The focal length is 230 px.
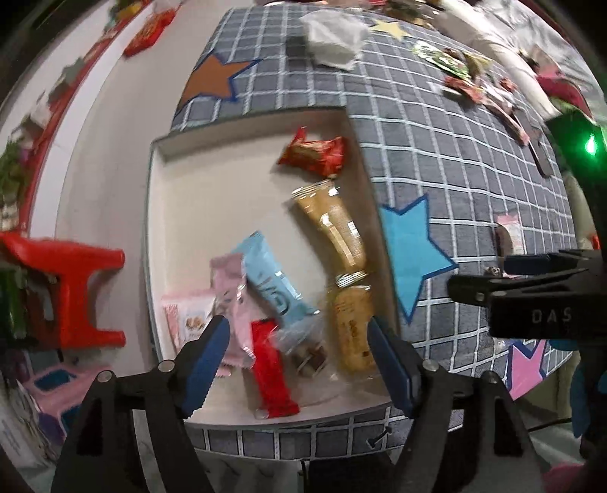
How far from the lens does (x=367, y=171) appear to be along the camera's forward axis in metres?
0.192

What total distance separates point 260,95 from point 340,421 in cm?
38.9

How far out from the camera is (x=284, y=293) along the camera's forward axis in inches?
7.57

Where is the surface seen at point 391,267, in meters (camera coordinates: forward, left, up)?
(0.182, -0.077, -0.007)

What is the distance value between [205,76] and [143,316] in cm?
85.0

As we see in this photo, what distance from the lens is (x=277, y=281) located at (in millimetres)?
194

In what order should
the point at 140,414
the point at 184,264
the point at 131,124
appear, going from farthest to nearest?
the point at 131,124 > the point at 140,414 > the point at 184,264

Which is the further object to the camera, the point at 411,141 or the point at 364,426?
the point at 411,141

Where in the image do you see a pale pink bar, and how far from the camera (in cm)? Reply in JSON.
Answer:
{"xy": [231, 300], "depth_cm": 18.6}

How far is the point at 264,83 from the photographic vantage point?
0.242 meters

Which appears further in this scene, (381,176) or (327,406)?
(381,176)

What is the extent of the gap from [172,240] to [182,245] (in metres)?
0.014

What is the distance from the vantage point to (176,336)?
0.185m

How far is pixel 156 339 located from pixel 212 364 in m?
0.126

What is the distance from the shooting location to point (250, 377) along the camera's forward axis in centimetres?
19.8

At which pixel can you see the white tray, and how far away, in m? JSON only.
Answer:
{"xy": [159, 234], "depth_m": 0.206}

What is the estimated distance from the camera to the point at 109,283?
2.472 feet

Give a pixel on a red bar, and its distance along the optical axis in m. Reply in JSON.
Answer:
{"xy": [271, 374], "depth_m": 0.180}

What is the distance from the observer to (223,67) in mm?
246

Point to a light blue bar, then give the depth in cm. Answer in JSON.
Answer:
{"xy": [272, 280], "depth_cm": 19.4}

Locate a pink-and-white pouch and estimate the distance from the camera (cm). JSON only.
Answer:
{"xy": [189, 318], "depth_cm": 18.6}

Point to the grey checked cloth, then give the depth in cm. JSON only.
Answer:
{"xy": [435, 151], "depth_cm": 23.3}

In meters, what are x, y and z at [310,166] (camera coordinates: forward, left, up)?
(0.216, -0.012, 0.090)
